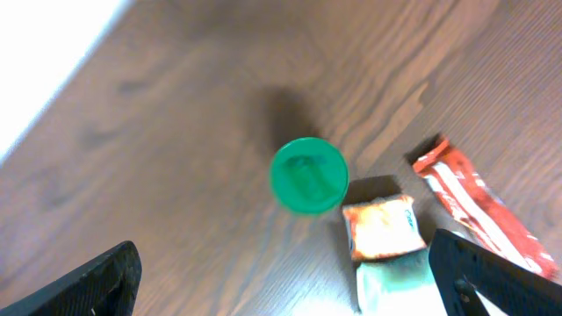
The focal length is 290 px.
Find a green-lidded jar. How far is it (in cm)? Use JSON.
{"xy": [309, 175], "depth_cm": 24.2}
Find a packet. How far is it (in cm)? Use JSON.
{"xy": [443, 167], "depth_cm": 29.2}
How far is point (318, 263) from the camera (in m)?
0.322
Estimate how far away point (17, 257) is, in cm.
36.0
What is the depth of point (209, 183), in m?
0.337
